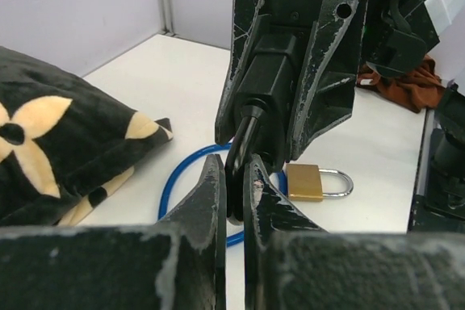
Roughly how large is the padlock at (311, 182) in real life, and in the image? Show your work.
Physical size ~ 10.6 cm
Endpoints: (286, 182), (353, 182)
Size in pixels = 353 - 286 = 67 px
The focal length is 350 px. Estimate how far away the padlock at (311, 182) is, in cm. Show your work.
Distance = focal length * physical size / size in pixels = 350 * 10.6 / 67 = 55.4 cm
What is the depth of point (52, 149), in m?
0.43
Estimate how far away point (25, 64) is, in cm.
47.6
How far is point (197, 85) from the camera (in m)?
0.76
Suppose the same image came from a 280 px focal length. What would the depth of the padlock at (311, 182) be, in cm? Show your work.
Distance = focal length * physical size / size in pixels = 280 * 10.6 / 67 = 44.3 cm
